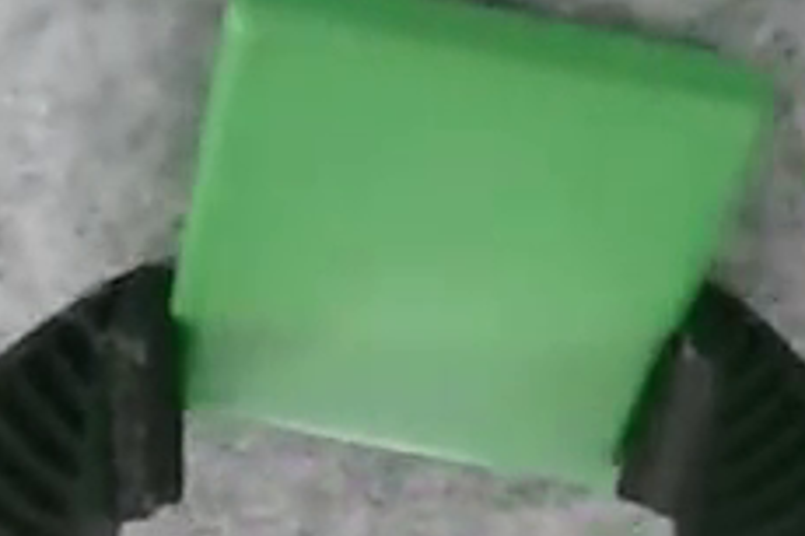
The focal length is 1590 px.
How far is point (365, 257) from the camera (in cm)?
11.3
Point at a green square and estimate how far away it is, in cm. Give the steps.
Pixel: (463, 211)
Opposite edges: (199, 177), (699, 280)
Apparent size = √((699 − 199)² + (280 − 177)²) = 510 px
True size ≈ 3.5 cm
Distance = focal length × true size ÷ apparent size = 1590 × 3.5 ÷ 510 = 10.9 cm
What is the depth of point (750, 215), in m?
0.11
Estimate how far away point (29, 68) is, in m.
0.11
